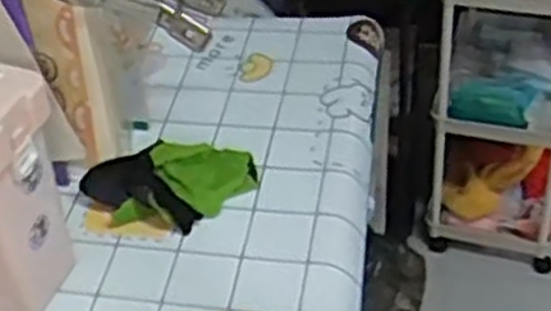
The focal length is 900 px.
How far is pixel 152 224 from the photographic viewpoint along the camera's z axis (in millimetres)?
701

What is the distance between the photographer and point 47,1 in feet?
2.114

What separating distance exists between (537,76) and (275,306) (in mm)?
1060

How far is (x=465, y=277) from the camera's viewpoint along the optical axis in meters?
1.656

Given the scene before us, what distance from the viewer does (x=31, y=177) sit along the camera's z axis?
0.590 meters

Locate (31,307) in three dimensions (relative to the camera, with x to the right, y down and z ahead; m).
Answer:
(-0.175, 0.109, 0.641)

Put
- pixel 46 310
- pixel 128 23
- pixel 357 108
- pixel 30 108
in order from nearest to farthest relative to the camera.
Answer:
pixel 30 108
pixel 46 310
pixel 128 23
pixel 357 108

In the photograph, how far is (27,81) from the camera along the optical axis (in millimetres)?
562

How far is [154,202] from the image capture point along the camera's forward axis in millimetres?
700

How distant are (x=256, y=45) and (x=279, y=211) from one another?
0.231m

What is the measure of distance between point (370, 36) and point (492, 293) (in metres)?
0.885

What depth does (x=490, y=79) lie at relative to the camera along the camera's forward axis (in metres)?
1.544

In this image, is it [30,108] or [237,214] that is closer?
[30,108]

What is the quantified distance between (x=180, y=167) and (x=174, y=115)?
0.107 meters

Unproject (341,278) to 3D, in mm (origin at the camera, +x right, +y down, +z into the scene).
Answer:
(48, 89, 670)

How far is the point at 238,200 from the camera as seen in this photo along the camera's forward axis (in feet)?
2.372

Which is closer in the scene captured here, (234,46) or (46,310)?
(46,310)

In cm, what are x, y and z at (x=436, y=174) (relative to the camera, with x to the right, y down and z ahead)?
(29.0, 3.4, 166.3)

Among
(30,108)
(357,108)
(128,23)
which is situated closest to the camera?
(30,108)

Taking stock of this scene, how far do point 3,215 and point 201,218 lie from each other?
171 millimetres

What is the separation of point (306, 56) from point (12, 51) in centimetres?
31.7

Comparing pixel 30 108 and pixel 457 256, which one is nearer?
pixel 30 108
